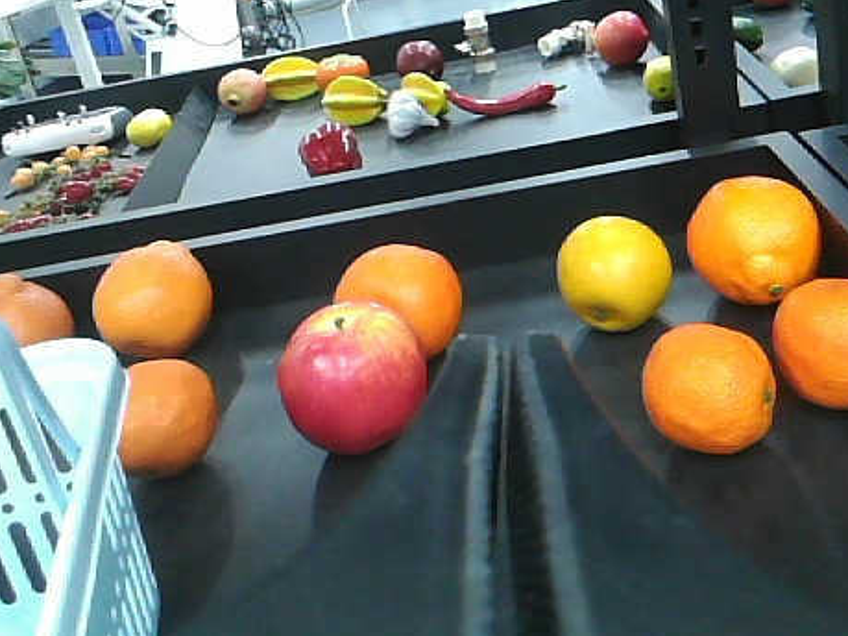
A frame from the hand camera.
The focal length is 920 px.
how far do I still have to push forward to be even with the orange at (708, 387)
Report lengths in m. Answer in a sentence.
Along where the gripper points, the separation between its tips and the orange at (708, 387) is 0.335 m.
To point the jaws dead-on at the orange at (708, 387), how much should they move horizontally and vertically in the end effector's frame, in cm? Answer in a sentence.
The sideways and vertical offset from the gripper's axis to the orange at (708, 387) is 11.5 cm to the right and 21.9 cm down.
